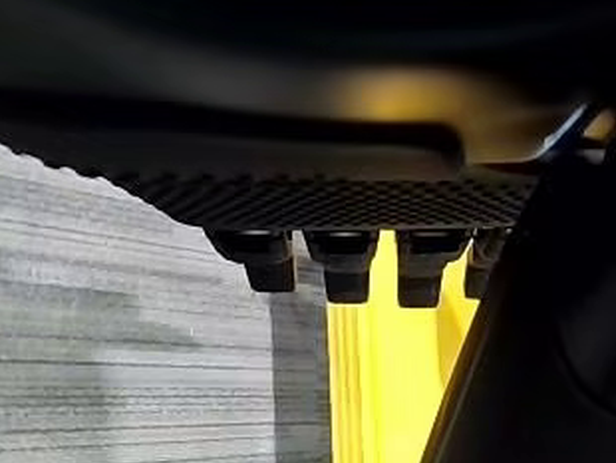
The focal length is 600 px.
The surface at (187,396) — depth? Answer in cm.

around 61.0 cm

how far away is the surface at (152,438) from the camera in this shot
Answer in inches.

around 22.9 in

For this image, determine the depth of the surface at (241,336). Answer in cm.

around 65.7 cm

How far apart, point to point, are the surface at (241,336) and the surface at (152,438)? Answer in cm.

around 13.9 cm

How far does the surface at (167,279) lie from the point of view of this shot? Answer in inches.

around 25.0 in

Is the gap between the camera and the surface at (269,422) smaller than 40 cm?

no

